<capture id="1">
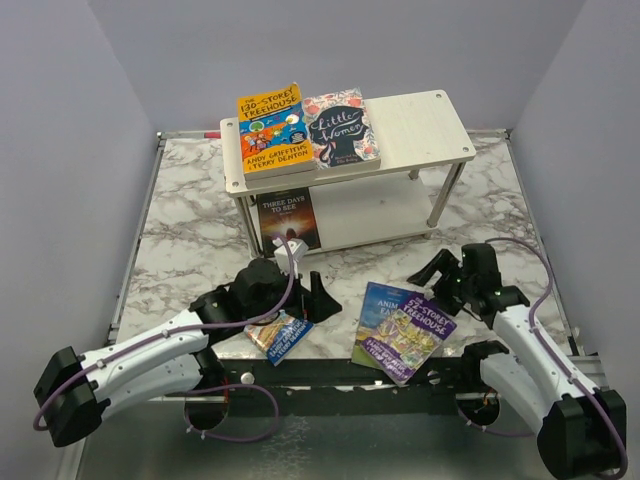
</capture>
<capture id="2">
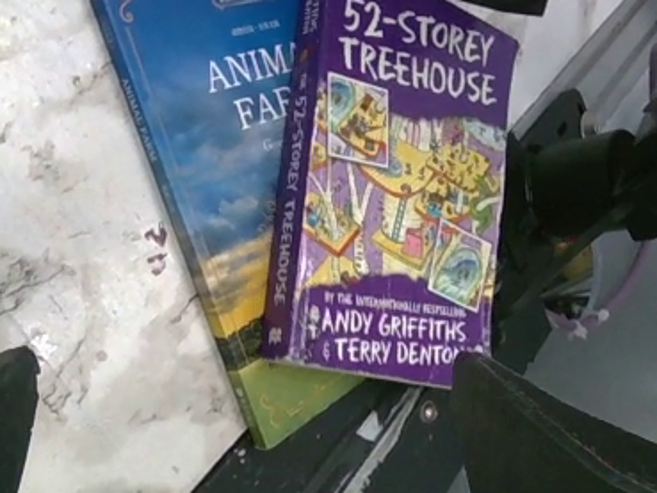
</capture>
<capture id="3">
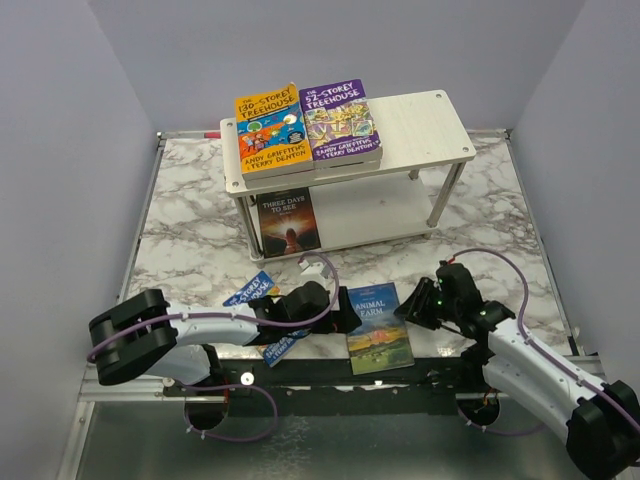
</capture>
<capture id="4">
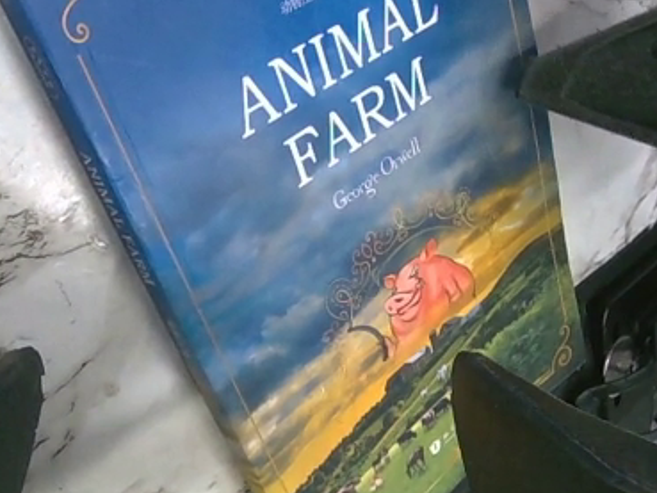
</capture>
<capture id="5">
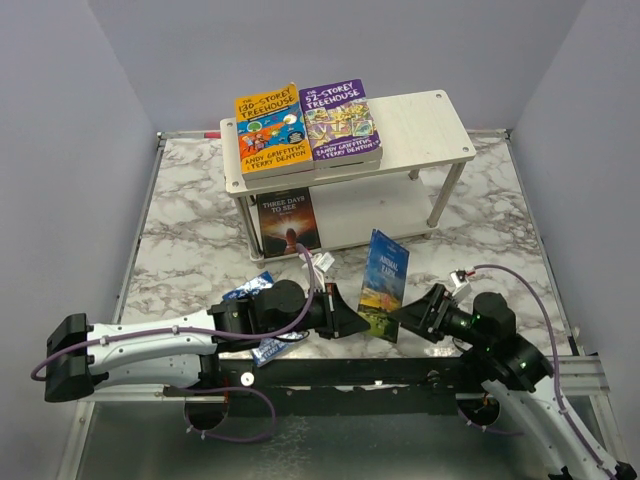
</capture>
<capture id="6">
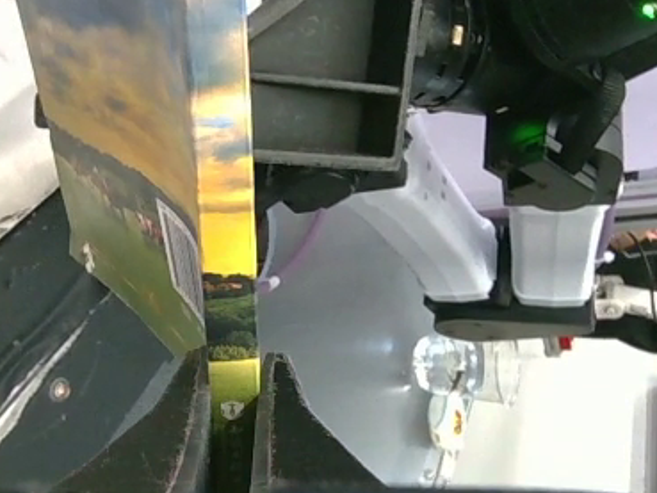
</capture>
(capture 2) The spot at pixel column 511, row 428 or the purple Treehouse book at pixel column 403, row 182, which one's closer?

Should be the spot at pixel column 511, row 428.

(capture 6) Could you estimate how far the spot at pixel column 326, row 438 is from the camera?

The depth is 0.095 metres.

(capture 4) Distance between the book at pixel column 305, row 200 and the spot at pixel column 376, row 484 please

About 0.099 metres apart.

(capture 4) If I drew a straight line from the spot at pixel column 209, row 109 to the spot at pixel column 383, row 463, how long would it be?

Approximately 0.128 metres.

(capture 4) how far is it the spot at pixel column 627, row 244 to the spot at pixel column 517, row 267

approx 0.109 metres

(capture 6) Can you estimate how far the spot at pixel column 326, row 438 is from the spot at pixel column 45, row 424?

Around 0.281 metres.

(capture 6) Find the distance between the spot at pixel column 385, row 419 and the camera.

The camera is 0.694 metres from the spot at pixel column 385, row 419.

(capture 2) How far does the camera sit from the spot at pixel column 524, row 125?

Looks like 0.495 metres.

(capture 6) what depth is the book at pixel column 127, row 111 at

It's about 0.134 metres away.

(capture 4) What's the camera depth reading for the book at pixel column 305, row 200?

The camera is 0.180 metres from the book at pixel column 305, row 200.

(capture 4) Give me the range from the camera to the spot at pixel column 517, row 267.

Roughly 0.250 metres.

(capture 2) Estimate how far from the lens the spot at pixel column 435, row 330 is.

I'd say 0.348 metres.

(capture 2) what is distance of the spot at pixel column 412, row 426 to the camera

About 0.379 metres.

